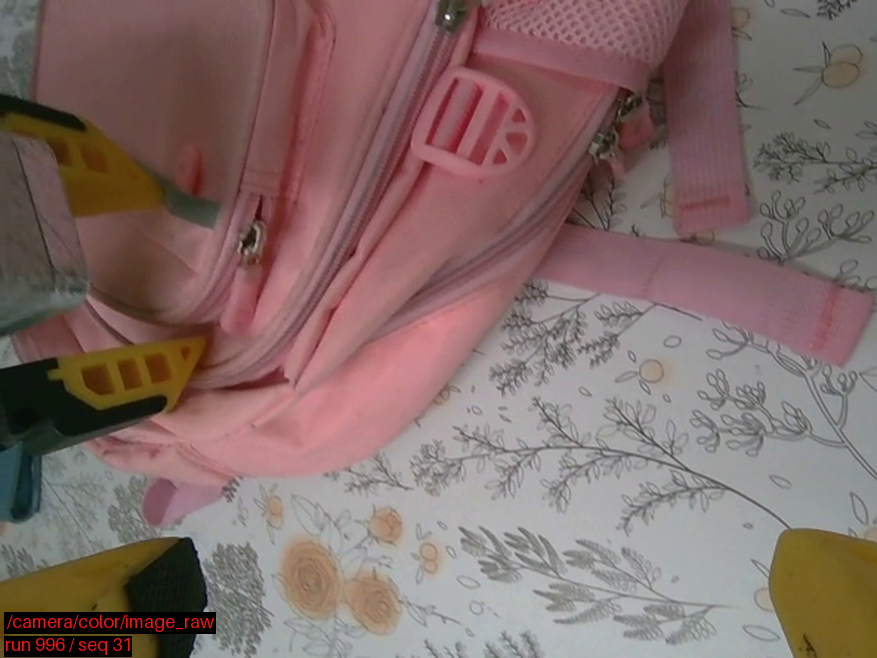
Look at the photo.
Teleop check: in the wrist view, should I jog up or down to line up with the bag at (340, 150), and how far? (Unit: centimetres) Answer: up by 5
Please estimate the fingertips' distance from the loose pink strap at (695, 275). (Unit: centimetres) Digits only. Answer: 16
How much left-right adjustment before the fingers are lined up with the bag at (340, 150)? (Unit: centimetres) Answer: left by 5
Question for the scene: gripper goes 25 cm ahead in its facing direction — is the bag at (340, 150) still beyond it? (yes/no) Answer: No
